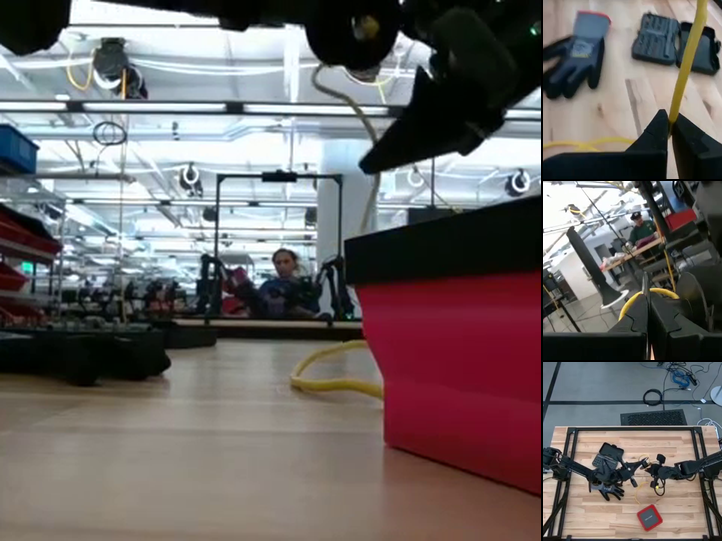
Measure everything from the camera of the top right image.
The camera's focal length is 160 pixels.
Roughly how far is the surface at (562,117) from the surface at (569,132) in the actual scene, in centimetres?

2.9 centimetres.

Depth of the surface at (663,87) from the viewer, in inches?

12.0 inches.

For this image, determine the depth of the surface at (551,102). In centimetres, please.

27.8 centimetres.

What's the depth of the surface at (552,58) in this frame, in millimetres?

330 millimetres.

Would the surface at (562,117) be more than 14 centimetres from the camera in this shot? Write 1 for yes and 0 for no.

1

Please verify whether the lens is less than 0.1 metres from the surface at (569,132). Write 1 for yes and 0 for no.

0

